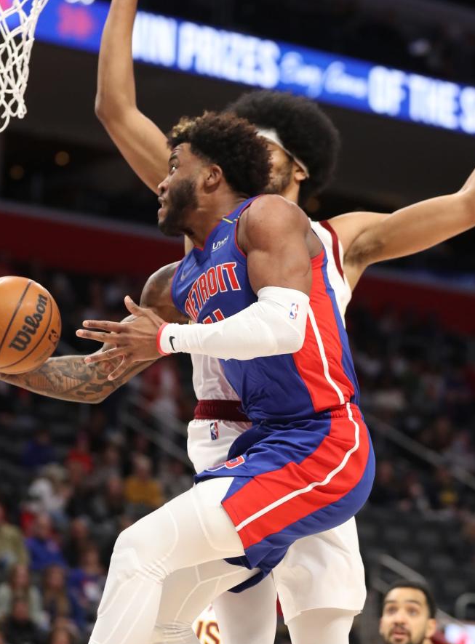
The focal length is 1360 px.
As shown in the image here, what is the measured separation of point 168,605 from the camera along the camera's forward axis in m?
3.91

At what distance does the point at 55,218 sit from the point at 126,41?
15320mm

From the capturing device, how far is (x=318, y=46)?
19332 mm

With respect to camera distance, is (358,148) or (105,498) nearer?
(105,498)

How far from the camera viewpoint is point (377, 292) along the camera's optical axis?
22.4 metres

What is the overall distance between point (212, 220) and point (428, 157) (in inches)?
691

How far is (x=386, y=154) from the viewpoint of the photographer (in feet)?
70.6

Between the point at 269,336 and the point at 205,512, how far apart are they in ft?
1.70

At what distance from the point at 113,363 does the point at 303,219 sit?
836 mm

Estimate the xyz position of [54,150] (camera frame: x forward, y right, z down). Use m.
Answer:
(23.23, -3.12, -2.92)

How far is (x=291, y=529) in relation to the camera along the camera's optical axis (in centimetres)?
387

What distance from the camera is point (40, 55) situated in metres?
17.5

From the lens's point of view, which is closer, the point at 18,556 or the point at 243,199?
the point at 243,199

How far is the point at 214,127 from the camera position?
4208mm

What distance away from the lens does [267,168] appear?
14.0 feet

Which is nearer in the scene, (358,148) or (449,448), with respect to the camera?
(449,448)

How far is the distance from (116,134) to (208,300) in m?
1.13

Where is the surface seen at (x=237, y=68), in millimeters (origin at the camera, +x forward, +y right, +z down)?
(17732, 1, -3294)

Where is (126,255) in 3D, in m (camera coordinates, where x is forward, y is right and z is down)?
(20.63, -1.67, -1.01)

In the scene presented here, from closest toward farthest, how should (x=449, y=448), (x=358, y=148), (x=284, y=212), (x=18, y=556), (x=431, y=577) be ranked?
1. (x=284, y=212)
2. (x=18, y=556)
3. (x=431, y=577)
4. (x=449, y=448)
5. (x=358, y=148)

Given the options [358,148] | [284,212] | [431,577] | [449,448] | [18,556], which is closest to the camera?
[284,212]

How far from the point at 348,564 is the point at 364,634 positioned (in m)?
9.12

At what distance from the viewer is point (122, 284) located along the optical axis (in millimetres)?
18682
